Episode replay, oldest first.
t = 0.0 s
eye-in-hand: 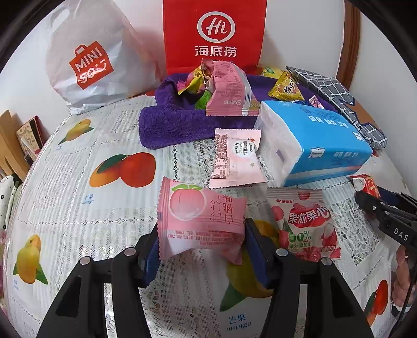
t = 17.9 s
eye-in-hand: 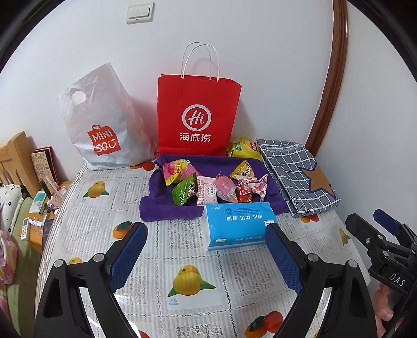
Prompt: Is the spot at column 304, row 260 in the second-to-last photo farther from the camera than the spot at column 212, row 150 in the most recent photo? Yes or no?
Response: no

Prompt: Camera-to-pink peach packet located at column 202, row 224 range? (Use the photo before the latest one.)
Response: 9.4 centimetres

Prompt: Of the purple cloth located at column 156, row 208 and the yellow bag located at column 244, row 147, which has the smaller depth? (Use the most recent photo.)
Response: the purple cloth

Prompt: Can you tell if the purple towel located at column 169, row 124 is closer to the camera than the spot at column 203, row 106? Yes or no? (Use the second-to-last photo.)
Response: yes

